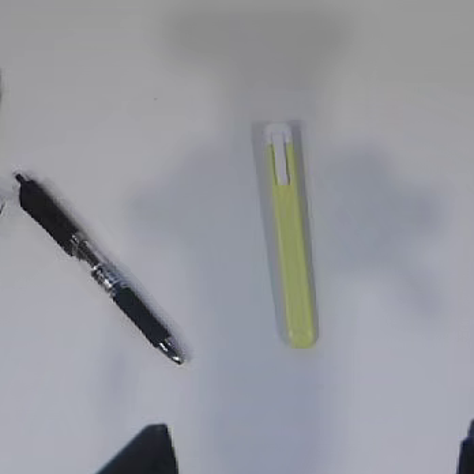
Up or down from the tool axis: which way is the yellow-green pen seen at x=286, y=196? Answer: Down.
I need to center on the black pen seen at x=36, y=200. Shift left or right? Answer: Left.
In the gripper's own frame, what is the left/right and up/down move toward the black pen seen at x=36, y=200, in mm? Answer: 155 mm left, 35 mm down.
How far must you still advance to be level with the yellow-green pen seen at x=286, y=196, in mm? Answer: Approx. 267 mm.
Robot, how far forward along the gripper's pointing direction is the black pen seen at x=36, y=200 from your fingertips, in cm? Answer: Approx. 28.3 cm.
